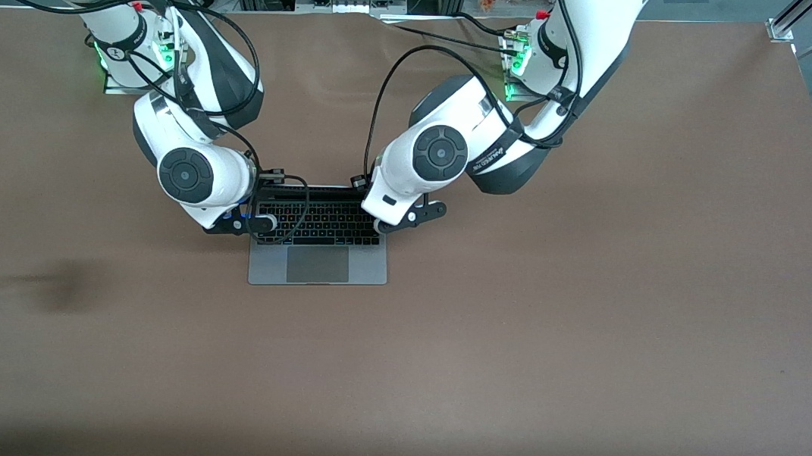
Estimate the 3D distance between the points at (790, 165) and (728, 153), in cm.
15.1
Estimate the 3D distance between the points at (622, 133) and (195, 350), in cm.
112.8
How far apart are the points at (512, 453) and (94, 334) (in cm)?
89.9
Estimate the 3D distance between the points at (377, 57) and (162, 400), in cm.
96.3
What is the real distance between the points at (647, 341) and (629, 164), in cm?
42.5
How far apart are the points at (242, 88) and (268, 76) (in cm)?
68.9
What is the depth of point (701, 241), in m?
1.130
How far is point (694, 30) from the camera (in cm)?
131.6
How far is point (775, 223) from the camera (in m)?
1.144
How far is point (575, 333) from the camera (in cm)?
105.9
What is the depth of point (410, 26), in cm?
130.4
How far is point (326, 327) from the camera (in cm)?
106.2
